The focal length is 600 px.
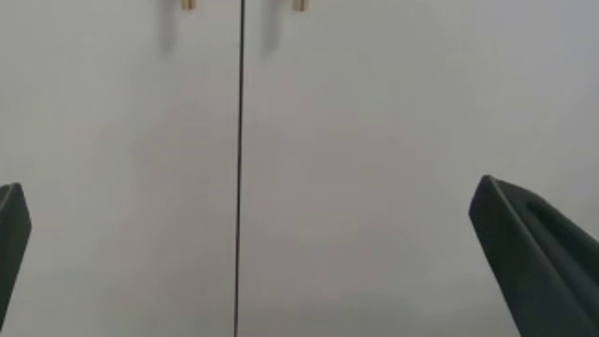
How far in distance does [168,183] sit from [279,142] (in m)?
0.109

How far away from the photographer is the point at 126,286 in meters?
0.632

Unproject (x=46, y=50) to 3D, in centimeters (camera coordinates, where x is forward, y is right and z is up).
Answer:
(45.2, -19.7, 9.3)

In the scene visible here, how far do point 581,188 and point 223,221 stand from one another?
343 mm

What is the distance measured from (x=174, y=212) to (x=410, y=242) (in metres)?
0.245

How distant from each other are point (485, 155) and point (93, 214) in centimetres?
37.0

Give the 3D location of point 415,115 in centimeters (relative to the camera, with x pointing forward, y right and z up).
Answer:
(53.7, 9.5, 4.4)

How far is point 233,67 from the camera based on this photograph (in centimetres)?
48.3

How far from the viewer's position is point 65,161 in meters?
0.518

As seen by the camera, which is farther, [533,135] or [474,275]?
[474,275]

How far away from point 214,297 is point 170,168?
191 millimetres

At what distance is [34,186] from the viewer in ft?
1.747

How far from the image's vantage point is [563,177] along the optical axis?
604 mm

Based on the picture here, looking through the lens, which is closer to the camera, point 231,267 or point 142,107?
point 142,107

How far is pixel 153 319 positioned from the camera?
67.5 cm

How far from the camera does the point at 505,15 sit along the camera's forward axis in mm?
489

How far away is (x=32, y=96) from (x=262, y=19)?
0.198 metres

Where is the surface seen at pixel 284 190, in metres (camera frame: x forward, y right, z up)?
(0.572, -0.016, -0.021)

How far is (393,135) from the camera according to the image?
548 mm

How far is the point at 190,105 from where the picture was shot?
0.501 m

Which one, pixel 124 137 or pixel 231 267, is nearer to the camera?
pixel 124 137
